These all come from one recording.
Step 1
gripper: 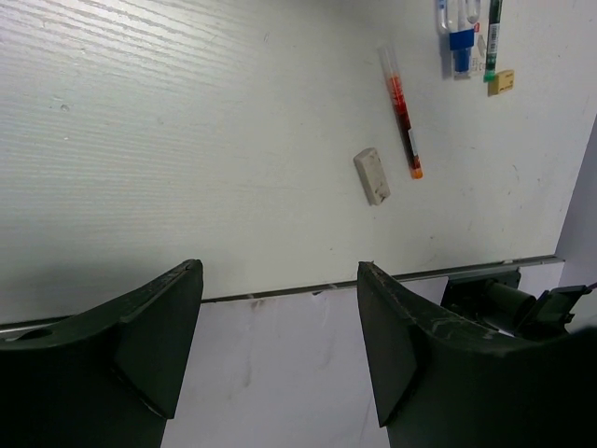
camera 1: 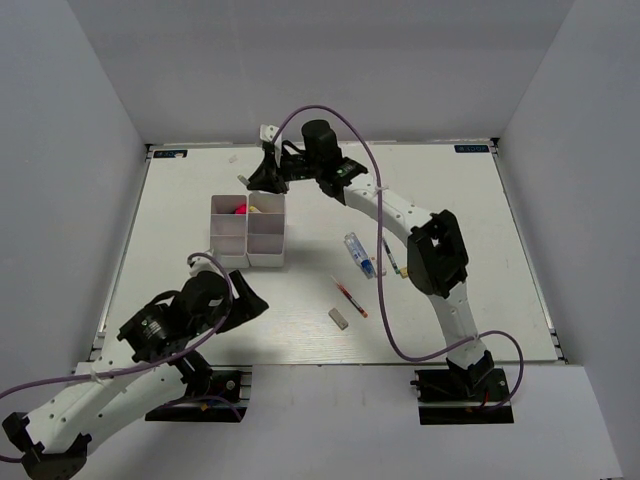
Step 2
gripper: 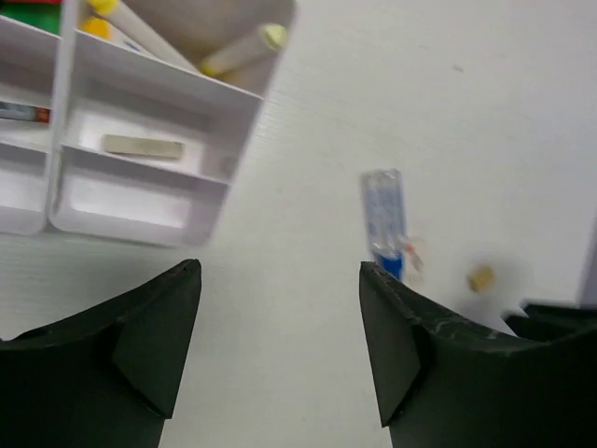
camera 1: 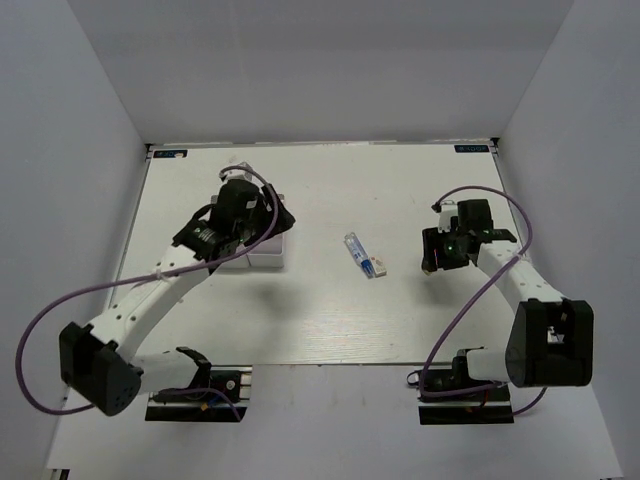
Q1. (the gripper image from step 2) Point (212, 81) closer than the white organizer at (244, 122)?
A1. Yes.

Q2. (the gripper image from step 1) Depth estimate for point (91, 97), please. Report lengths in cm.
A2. 21.6 cm.

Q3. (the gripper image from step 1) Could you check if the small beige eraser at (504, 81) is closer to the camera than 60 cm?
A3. Yes.

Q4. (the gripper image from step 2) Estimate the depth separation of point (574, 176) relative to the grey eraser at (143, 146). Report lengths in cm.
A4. 28.0 cm.

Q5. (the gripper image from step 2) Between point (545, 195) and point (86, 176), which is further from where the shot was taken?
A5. Point (545, 195).

